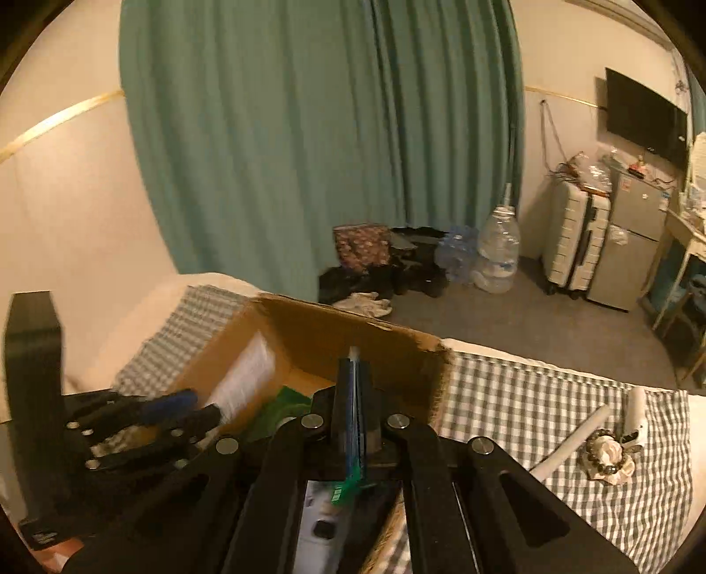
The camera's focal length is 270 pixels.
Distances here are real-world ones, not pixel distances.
Input: how far point <212, 246> from point <215, 281>
Output: Looks like 28.3 centimetres.
Input: distance from point <186, 339> to point <461, 384>?
Output: I'd say 46.8 centimetres.
Input: What is the depth value of point <461, 384>?
Output: Approximately 31.1 centimetres.
Input: What is the distance between point <443, 82> and point <220, 215>, measured point to point?
Output: It's about 151.6 centimetres.
Input: From the camera, how far is point <443, 82>?
Output: The camera is 123.2 centimetres from point <443, 82>.
